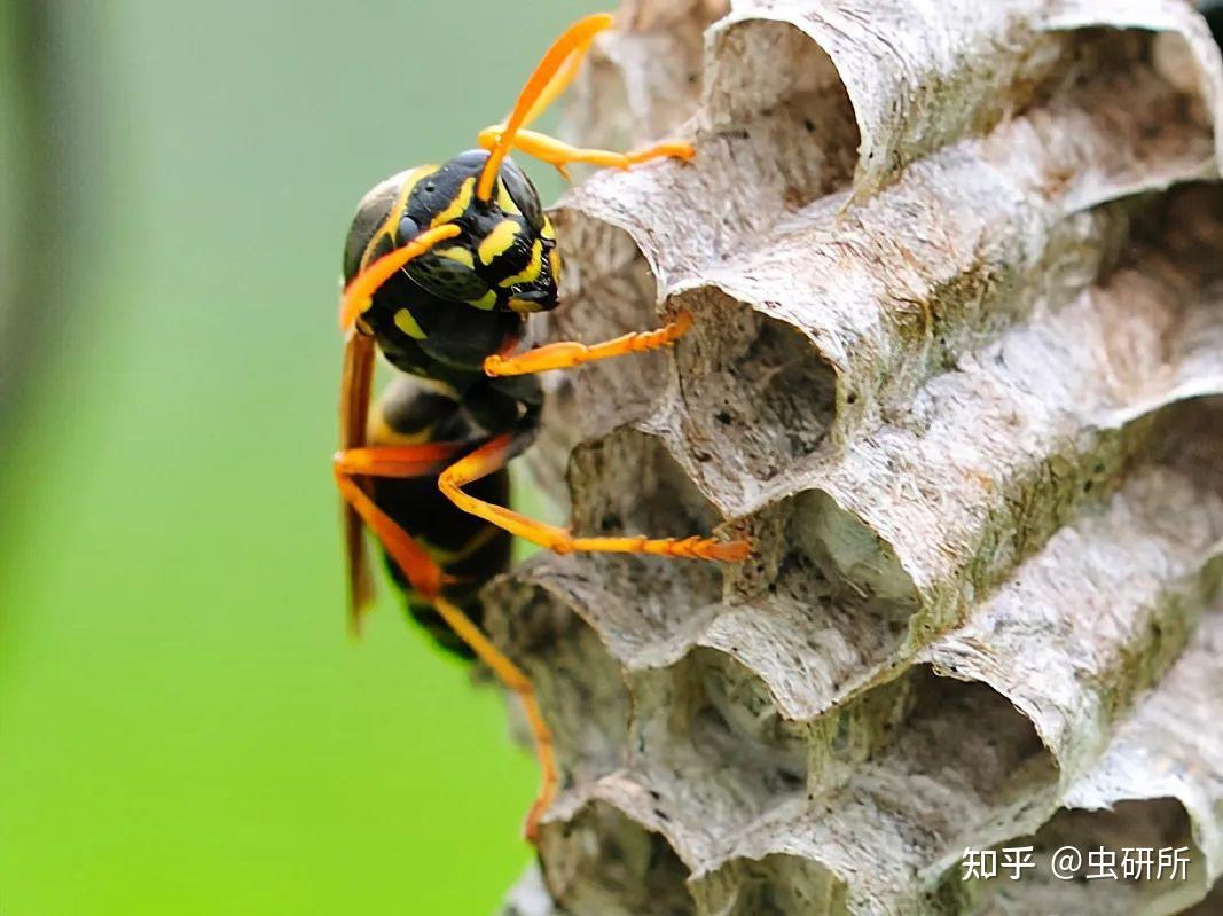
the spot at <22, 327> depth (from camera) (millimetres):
54
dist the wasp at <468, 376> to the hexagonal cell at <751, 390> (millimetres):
10
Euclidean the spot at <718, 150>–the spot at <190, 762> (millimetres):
28
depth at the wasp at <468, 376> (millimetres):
47
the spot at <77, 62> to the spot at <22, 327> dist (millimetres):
7
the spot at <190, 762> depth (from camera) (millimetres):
59
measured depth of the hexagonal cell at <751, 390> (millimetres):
40
